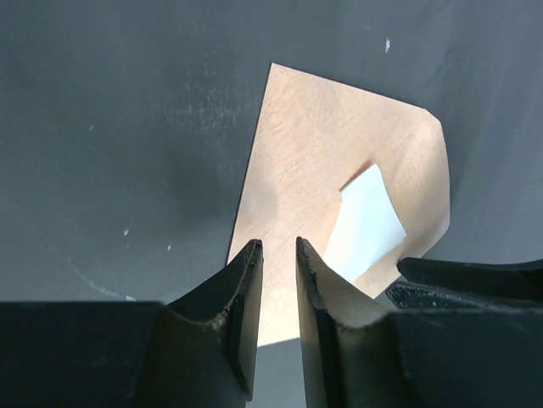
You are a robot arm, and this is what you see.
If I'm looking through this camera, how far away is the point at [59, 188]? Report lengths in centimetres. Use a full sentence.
The point at [59, 188] has a depth from the camera of 12.0 cm.

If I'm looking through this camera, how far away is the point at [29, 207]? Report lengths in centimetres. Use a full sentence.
The point at [29, 207] has a depth from the camera of 11.7 cm.

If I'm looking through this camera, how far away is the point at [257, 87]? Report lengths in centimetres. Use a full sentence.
The point at [257, 87] has a depth from the camera of 14.3 cm.

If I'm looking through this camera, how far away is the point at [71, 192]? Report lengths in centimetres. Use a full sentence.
The point at [71, 192] has a depth from the camera of 12.2 cm.

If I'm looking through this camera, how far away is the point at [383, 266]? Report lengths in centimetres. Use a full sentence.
The point at [383, 266] has a depth from the camera of 25.3 cm.

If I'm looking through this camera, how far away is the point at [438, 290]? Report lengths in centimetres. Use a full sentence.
The point at [438, 290] has a depth from the camera of 20.0 cm.

